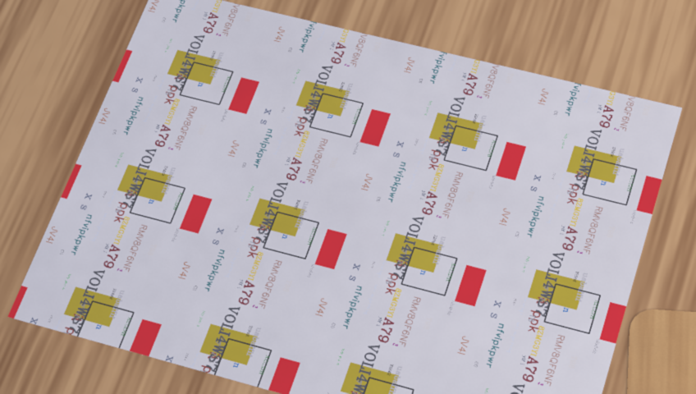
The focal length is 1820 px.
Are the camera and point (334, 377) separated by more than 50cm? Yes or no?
Yes
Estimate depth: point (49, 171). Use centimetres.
The range from the camera to point (49, 171) is 95.9cm.
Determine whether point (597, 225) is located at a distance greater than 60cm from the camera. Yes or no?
Yes
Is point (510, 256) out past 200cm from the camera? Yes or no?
No
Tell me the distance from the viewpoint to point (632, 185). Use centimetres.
Looking through the camera, point (632, 185) is about 92.8cm away.
